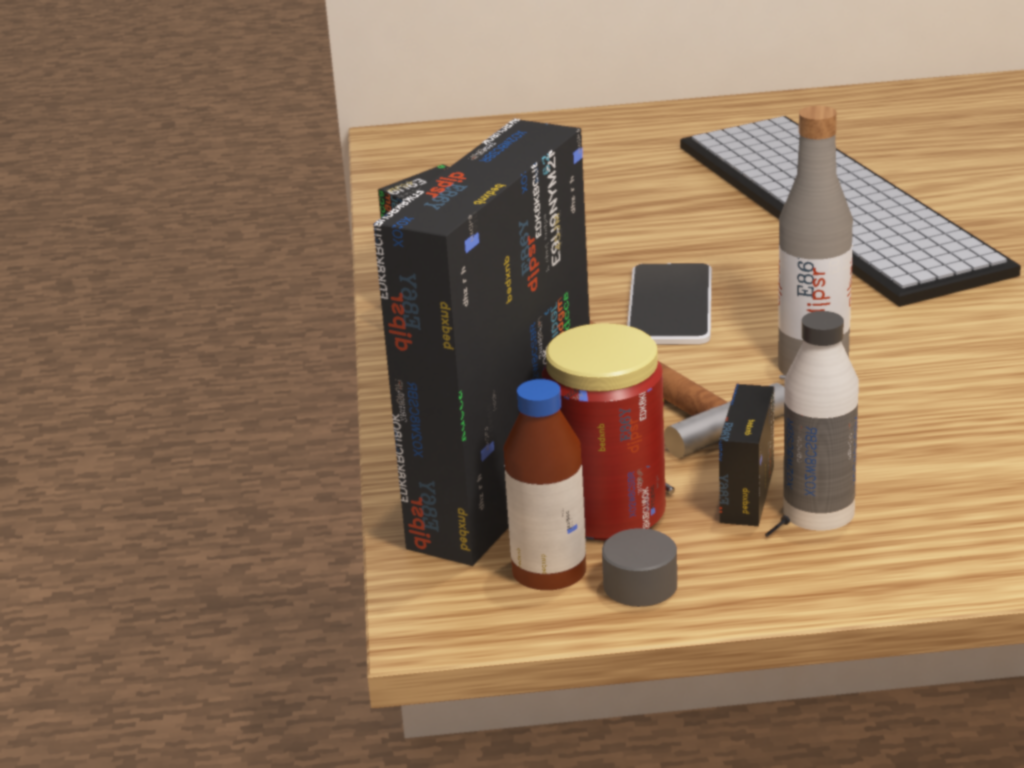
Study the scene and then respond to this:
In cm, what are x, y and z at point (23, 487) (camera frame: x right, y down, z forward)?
(-81.8, 17.3, 330.7)

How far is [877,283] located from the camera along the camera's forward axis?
1802 mm

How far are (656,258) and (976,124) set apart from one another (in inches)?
18.54

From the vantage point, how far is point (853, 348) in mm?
1716

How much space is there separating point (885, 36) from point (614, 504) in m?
0.997

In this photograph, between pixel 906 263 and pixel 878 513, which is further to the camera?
pixel 906 263

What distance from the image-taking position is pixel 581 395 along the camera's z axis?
141.5 cm

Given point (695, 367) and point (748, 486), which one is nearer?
point (748, 486)

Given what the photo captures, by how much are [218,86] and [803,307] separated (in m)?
3.542

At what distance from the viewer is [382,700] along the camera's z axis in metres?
1.358

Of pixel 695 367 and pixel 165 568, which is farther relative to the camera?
pixel 165 568

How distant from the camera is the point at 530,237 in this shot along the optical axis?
1439 mm

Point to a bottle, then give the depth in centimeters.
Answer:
(814, 237), 160.2 centimeters

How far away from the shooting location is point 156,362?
367.5 centimetres

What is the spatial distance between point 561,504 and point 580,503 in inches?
0.83

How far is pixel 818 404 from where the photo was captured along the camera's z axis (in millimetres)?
1419

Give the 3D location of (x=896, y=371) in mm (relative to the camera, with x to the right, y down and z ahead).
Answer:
(326, -11, 1676)

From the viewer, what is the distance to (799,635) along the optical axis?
1362mm
